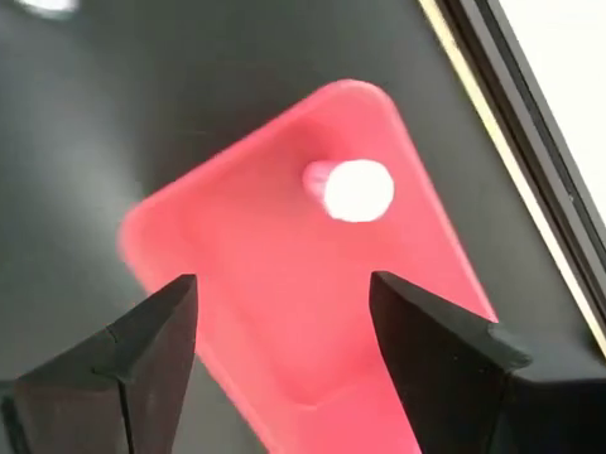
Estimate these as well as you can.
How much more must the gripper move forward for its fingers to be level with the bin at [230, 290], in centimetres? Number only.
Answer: 12
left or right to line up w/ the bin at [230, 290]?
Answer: left
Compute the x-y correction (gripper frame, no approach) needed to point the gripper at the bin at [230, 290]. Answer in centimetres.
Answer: left by 3, then down by 7
